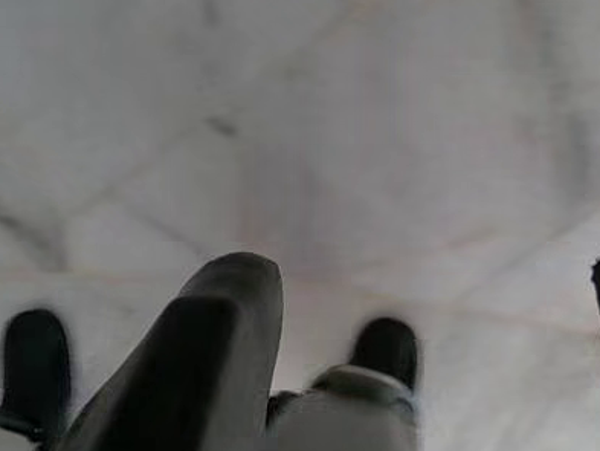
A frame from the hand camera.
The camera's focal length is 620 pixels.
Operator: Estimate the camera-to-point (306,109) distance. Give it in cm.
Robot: Looks like 63.4 cm.
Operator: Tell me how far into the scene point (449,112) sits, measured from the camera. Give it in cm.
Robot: I'd say 61.1 cm.
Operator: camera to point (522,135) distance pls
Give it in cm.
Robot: The depth is 60.2 cm.
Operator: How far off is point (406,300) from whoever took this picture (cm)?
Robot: The depth is 62.6 cm.
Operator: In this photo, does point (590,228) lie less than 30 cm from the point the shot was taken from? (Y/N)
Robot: N
